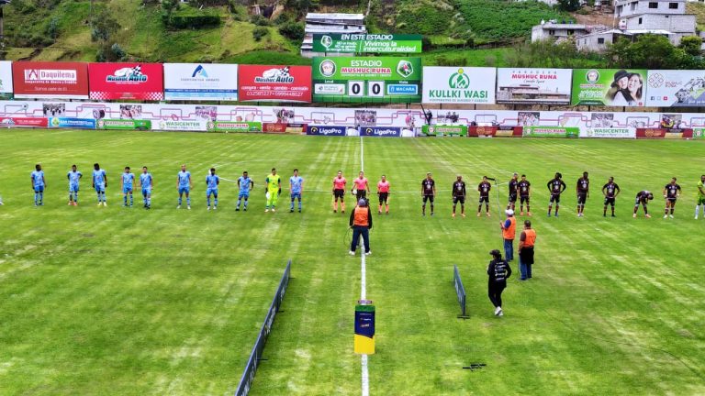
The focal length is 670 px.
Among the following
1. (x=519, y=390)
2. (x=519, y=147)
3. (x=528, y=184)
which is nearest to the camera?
(x=519, y=390)

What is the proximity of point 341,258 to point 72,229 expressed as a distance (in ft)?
33.3

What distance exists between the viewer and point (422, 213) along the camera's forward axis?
1105 inches

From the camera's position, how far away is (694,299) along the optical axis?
16.8 metres

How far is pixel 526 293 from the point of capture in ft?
56.9

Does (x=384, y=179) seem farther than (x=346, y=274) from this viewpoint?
Yes

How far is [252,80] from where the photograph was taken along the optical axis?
79.9 meters

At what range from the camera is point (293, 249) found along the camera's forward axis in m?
21.6

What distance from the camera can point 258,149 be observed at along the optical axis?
54.4 meters

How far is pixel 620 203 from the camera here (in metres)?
31.3

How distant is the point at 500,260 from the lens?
1538cm

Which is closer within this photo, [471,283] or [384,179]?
[471,283]

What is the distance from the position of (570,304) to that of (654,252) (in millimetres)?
6857

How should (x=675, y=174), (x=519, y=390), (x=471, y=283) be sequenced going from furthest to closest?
(x=675, y=174) → (x=471, y=283) → (x=519, y=390)

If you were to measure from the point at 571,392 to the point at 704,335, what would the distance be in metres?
4.65

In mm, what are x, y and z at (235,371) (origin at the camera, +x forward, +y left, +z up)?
(12297, 2155, -3202)

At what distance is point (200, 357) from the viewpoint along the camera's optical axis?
12.9m

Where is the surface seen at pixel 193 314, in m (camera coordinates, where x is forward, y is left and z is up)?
(15.20, 3.62, -2.66)

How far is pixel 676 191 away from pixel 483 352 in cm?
1827

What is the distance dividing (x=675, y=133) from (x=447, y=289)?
217 feet

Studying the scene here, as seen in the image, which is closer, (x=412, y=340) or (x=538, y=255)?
(x=412, y=340)

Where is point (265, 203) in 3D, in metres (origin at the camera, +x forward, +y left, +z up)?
(30.19, 3.92, -0.23)

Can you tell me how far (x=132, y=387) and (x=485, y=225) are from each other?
56.7ft
